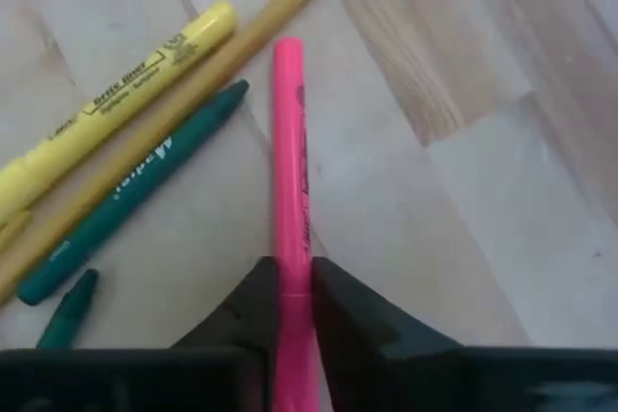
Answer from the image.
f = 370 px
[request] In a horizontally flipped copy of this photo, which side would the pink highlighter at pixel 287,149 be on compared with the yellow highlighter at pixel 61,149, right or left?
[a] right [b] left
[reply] b
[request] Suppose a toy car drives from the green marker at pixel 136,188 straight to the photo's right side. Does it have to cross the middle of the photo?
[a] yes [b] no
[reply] a
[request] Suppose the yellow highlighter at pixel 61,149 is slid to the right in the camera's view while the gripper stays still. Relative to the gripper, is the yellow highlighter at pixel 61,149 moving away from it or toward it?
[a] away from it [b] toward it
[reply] b
